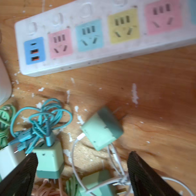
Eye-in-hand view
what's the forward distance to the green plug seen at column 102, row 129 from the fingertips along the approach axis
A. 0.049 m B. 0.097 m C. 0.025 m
A
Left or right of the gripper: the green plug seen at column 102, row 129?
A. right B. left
A
